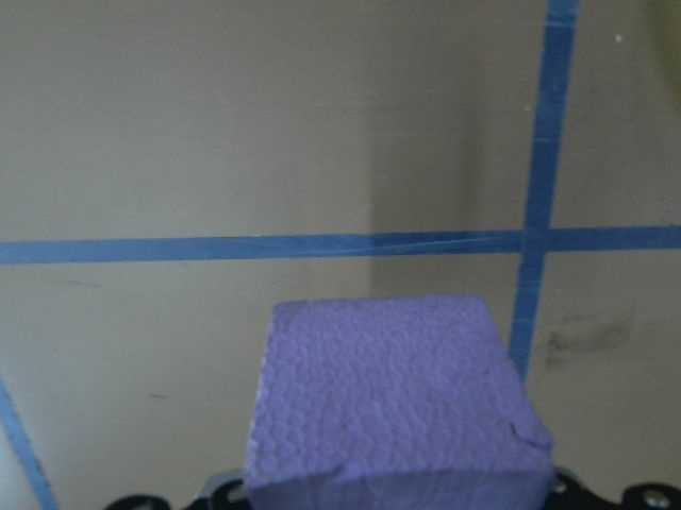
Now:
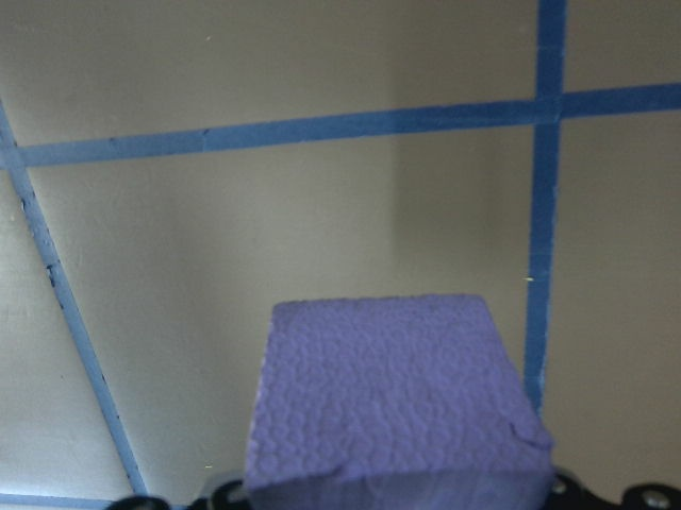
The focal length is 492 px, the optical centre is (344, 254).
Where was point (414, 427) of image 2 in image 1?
moved
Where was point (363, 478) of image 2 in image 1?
moved
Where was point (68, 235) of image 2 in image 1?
out of view
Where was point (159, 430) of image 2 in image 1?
out of view
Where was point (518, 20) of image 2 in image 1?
out of view
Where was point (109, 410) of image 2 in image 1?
out of view
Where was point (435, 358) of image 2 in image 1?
moved
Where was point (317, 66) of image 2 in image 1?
out of view
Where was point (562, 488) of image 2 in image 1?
on the gripper
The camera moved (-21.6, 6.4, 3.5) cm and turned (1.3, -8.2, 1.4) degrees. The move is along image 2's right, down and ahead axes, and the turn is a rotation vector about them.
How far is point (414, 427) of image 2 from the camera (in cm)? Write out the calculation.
Same point in image 1: it moved, so can't triangulate
Estimated depth ~ 9.8 cm
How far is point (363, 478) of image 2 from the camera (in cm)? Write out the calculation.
Same point in image 1: it moved, so can't triangulate
Estimated depth ~ 9.1 cm
